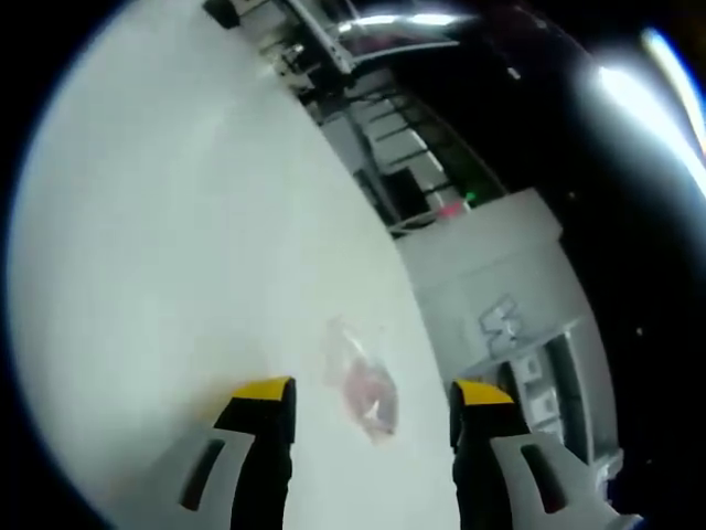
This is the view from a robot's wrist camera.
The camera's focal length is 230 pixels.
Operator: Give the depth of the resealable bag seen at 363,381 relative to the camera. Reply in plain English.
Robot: The range from the camera to the resealable bag seen at 363,381 is 0.7 ft.
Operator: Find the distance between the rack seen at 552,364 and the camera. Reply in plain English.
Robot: The z-distance from the camera to the rack seen at 552,364 is 6.0 ft.
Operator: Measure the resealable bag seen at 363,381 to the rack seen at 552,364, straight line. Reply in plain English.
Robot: The vector from the resealable bag seen at 363,381 to the rack seen at 552,364 has a length of 9.0 ft.
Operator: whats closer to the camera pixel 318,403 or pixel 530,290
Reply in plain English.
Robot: Depth-wise, of pixel 318,403 and pixel 530,290, the nearer is pixel 318,403.
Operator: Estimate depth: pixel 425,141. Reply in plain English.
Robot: The range from the camera to pixel 425,141 is 12.7 ft.
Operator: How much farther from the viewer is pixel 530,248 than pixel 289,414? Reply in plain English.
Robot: Subtracting the depth of pixel 289,414 from that of pixel 530,248 gives 7.2 ft.
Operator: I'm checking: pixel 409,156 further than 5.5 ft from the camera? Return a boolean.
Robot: true
